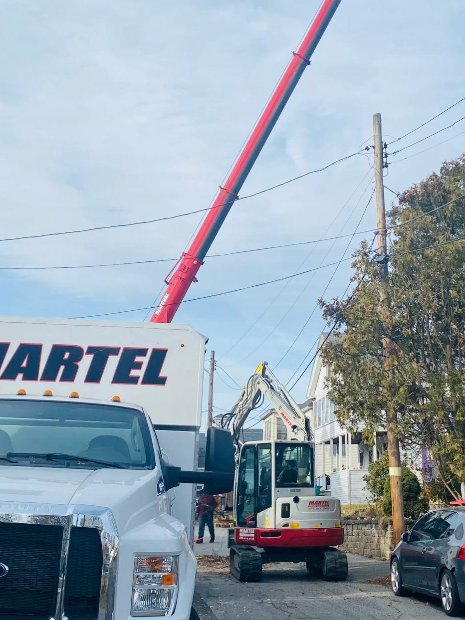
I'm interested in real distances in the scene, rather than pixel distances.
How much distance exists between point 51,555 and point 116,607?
409 mm

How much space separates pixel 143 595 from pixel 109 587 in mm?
185

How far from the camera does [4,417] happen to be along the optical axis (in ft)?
23.0

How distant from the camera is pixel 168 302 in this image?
1957 centimetres

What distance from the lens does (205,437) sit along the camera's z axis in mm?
9032

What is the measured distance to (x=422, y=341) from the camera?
20.7 meters

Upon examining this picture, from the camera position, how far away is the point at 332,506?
1907 cm

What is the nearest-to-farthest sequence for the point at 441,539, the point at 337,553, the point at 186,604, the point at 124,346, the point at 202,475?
the point at 186,604
the point at 202,475
the point at 124,346
the point at 441,539
the point at 337,553

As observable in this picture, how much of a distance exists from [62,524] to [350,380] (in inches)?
642

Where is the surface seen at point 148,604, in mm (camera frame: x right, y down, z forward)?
(-414, 1455, 4966)

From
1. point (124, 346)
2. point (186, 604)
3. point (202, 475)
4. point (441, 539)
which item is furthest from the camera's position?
point (441, 539)

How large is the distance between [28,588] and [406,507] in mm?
22058

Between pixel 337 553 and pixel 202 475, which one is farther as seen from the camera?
pixel 337 553

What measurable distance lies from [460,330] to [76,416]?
1478 centimetres

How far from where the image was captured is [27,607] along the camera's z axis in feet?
16.1

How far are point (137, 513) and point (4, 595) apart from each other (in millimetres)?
820

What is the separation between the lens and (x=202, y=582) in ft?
60.5

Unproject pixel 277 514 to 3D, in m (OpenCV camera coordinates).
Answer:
(0.85, 3.85, 18.85)

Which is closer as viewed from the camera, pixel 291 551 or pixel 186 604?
pixel 186 604

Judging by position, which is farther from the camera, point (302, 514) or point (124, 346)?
point (302, 514)

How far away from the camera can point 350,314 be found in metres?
21.2

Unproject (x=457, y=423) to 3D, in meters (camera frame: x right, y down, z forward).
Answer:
(4.32, 2.18, 18.99)

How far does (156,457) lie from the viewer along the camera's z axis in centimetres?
663
